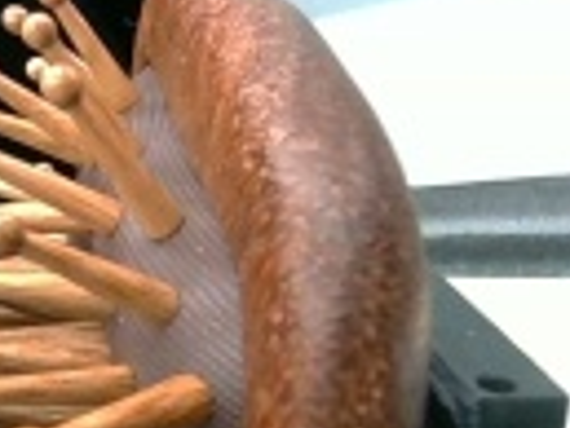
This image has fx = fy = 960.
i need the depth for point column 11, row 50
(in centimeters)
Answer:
Around 150.0 cm.
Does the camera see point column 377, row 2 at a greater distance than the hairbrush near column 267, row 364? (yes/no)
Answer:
Yes.
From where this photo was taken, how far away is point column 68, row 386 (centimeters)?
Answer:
Around 8.8 cm.
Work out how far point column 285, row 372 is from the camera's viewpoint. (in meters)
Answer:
Around 0.070 m.
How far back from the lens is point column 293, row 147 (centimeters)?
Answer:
Around 7.8 cm.
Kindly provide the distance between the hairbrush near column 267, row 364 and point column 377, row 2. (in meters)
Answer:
Around 1.521 m.
